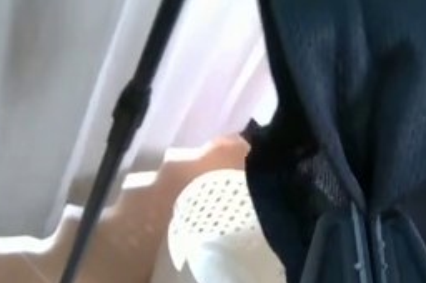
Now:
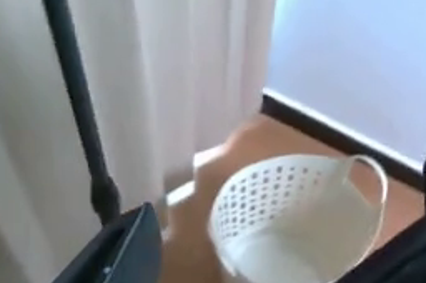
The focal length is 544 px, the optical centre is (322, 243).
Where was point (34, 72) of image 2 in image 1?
out of view
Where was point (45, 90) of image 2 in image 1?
out of view
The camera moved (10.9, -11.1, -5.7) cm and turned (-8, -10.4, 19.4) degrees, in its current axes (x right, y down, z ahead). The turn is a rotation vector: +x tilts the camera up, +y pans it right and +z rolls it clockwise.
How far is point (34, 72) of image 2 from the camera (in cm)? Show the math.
Match in image 1: out of view, so can't triangulate
Depth by eye ≈ 78.3 cm
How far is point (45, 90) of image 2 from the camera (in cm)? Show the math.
Match in image 1: out of view, so can't triangulate
Depth by eye ≈ 82.2 cm
